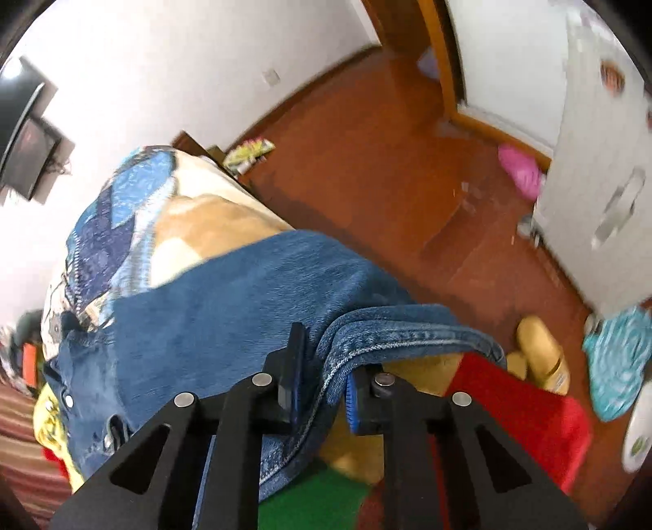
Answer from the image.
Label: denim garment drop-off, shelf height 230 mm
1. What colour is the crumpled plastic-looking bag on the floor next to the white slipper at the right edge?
Turquoise
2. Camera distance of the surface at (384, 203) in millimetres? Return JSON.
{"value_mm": 797}
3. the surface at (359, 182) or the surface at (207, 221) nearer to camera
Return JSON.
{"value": "surface at (207, 221)"}
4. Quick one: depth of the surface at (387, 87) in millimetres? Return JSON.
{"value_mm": 1073}
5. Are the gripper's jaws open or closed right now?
The gripper's jaws are open, with a gap between them.
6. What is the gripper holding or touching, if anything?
It seems to be touching a piece of blue denim clothing that lies between its jaws.
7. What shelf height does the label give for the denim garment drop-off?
230 mm
